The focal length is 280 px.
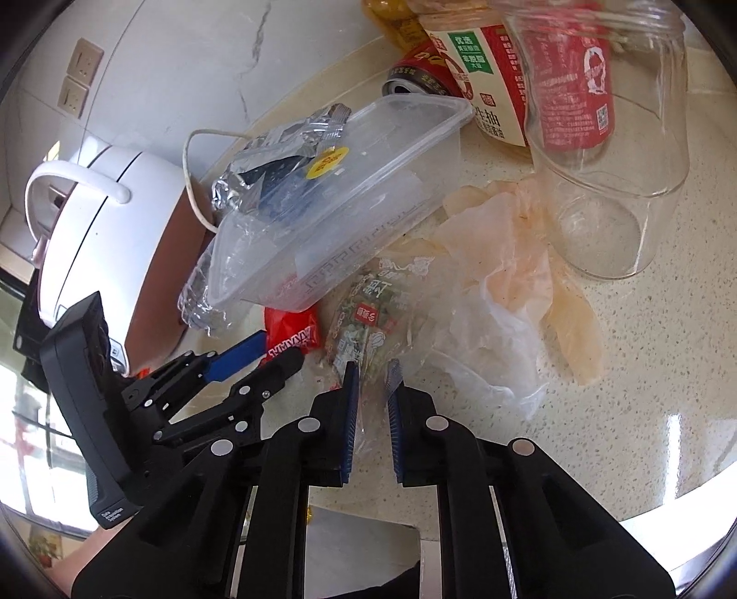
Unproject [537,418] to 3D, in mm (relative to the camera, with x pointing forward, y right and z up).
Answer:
(100, 72, -51)

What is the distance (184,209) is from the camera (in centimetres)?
30.1

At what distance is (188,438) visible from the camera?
0.107 m

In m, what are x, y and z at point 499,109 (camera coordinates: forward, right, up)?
(0.119, 0.070, 0.106)

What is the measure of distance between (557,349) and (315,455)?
0.105m

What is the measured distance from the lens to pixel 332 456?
0.227 ft

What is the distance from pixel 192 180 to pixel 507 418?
46.1cm

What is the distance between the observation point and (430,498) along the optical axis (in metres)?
0.113

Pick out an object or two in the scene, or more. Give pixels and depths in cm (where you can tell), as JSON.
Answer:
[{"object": "glass jar", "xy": [607, 138]}, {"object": "red packet", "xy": [292, 332], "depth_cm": 16.9}]

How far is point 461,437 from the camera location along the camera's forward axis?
0.234ft

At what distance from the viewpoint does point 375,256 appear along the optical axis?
0.166 meters

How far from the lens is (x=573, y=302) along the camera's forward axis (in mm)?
103

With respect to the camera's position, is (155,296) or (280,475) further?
(155,296)

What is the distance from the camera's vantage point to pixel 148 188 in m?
0.253

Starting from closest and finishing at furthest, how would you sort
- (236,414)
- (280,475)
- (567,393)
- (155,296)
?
(280,475), (567,393), (236,414), (155,296)

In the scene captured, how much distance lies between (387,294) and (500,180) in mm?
94

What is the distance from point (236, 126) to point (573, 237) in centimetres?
50.2
